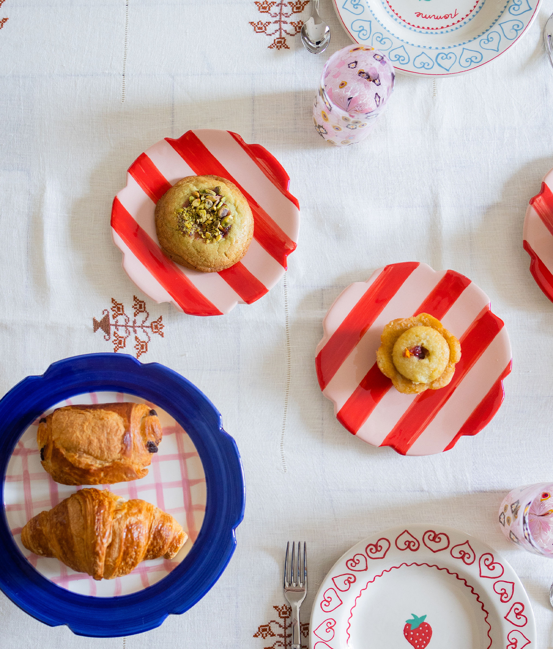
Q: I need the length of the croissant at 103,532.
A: ~6.0 in
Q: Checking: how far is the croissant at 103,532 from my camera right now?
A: ~24.6 in
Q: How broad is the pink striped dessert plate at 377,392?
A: ~7.7 in
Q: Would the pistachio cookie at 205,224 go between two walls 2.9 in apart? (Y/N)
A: N
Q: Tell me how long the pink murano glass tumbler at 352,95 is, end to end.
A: ~4.1 in
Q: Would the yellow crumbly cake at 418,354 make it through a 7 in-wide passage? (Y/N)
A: Y
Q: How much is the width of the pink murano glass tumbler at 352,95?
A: ~2.7 in
